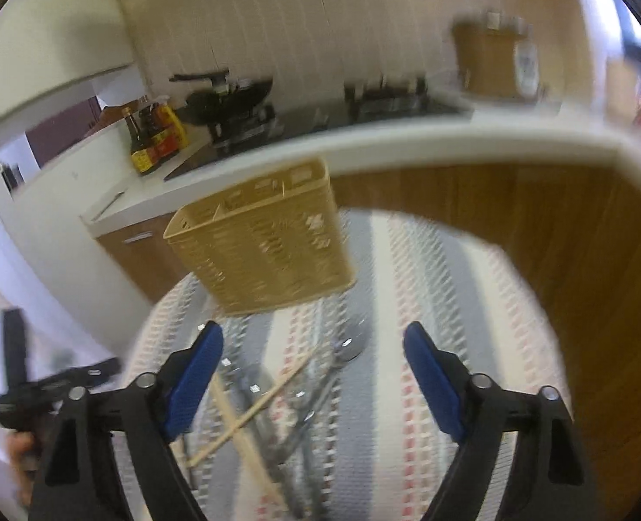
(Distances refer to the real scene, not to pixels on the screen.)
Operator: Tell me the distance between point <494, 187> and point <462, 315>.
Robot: About 322 mm.
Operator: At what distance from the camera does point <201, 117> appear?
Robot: About 590 mm.
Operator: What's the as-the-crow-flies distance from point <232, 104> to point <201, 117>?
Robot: About 99 mm.
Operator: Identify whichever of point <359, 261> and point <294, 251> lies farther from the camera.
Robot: Point <359, 261>.
